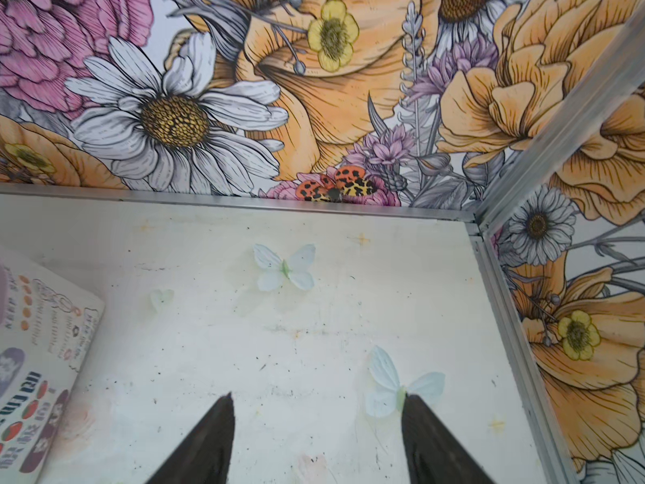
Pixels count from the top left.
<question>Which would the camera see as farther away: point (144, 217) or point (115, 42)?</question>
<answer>point (144, 217)</answer>
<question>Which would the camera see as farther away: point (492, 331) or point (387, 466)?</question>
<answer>point (492, 331)</answer>
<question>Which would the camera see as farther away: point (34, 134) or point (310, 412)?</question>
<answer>point (34, 134)</answer>
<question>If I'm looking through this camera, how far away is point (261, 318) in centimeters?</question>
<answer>39.0 centimetres</answer>
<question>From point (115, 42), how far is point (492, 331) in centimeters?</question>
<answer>62.3 centimetres</answer>
